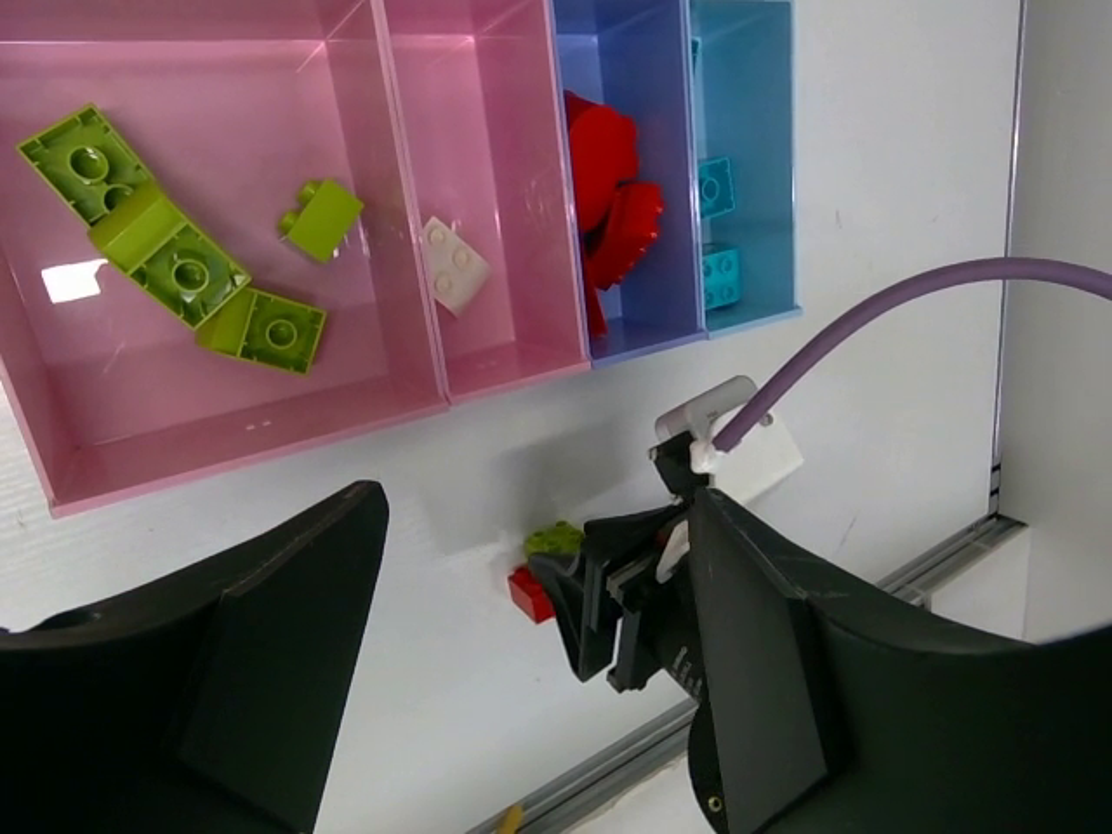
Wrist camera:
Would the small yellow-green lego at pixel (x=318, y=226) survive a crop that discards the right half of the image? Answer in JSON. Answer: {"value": "yes"}
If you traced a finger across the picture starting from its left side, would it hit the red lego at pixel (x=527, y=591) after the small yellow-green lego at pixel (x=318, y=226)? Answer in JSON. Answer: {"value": "yes"}
